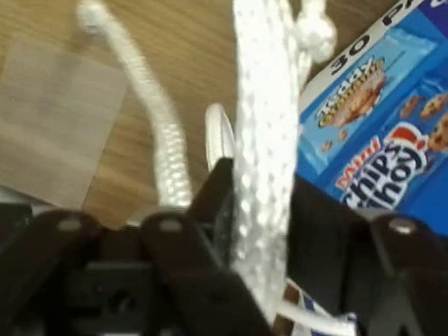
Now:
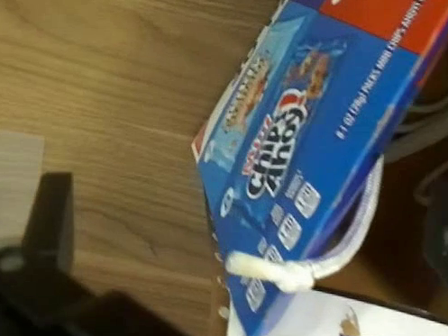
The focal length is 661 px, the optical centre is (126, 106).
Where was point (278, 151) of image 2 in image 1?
[384, 186]
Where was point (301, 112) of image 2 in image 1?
[419, 158]
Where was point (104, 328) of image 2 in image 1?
on the gripper
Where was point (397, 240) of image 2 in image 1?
hidden
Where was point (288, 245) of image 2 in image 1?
hidden
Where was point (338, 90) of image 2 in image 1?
out of view
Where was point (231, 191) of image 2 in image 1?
hidden
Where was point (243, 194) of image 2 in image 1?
hidden
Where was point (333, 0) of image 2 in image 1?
out of view
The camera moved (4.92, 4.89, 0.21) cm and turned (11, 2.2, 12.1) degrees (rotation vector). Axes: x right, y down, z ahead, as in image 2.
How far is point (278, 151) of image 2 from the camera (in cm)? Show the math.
Same point in image 1: (384, 186)
Lens distortion: small
Without the rotation = (384, 186) rotated by (-11, -2.2, -12.1) degrees = (388, 261)
Shift in x = 388 - 278 = 110 px
Pixels from centre = 388 - 126 = 262 px
Depth = (focal length * move right - pixels from centre * move ahead) / shift = (661 * 4.92 - 262 * 0.21) / 110 = (3252.12 - 55.02) / 110 = 3197.1 / 110 = 29.1 cm
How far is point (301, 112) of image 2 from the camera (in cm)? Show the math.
Same point in image 1: (419, 158)
Lens distortion: small
Without the rotation = (419, 158) rotated by (-11, -2.2, -12.1) degrees = (414, 225)
Shift in x = 414 - 301 = 113 px
Pixels from centre = 414 - 126 = 288 px
Depth = (focal length * move right - pixels from centre * move ahead) / shift = (661 * 4.92 - 288 * 0.21) / 113 = (3252.12 - 60.48) / 113 = 3191.64 / 113 = 28.2 cm
